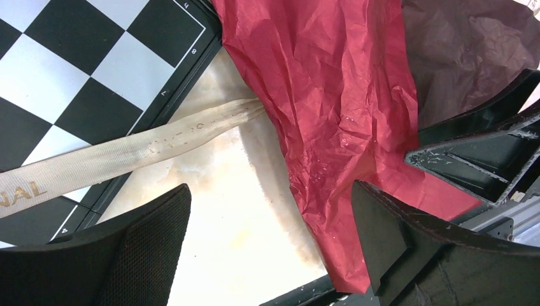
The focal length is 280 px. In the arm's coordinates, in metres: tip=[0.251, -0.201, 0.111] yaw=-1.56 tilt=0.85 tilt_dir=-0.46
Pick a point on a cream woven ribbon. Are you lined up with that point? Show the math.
Cream woven ribbon: pixel (32, 184)
Where the gripper would land if lowered straight down: (222, 162)
Error right in the image ≈ -0.121 m
Error up in the image ≈ -0.002 m
Image right, in the arm's axes = (cos(yaw), sin(yaw)) = (cos(-1.56), sin(-1.56)) = (0.011, -1.000)
Image up, in the arm's axes = (-sin(yaw), cos(yaw)) = (1.000, 0.011)
Move = error right × image right + error up × image up = -0.121 × (0.011, -1.000) + (-0.002) × (1.000, 0.011) = (-0.003, 0.121) m
New position = tip + move = (0.251, -0.201) + (-0.003, 0.121) = (0.248, -0.080) m
Length of the move = √((-0.003)² + 0.121²) = 0.121 m
Lined up (within 0.02 m)? 0.121 ≥ 0.02, so no
